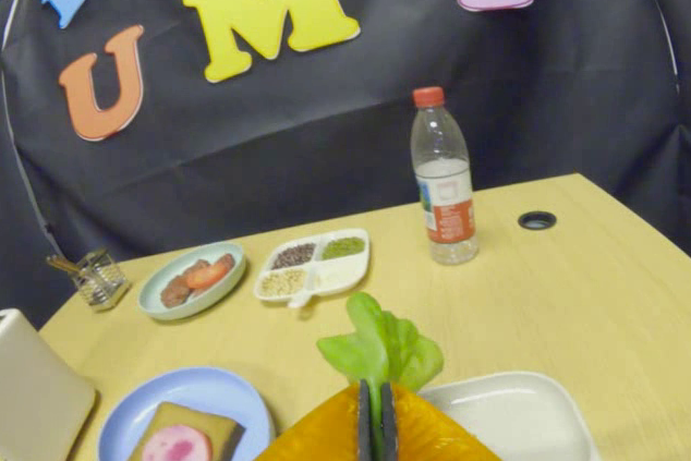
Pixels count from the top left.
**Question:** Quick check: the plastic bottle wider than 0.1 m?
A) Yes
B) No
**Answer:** B

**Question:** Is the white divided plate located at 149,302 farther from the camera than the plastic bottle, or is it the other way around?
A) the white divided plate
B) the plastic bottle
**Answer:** A

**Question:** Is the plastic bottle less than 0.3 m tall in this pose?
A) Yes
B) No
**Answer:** A

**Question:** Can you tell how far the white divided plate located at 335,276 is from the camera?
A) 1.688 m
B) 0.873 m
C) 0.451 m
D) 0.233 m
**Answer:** C

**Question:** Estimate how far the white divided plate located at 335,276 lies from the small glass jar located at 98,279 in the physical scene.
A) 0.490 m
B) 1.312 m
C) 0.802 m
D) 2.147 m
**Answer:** A

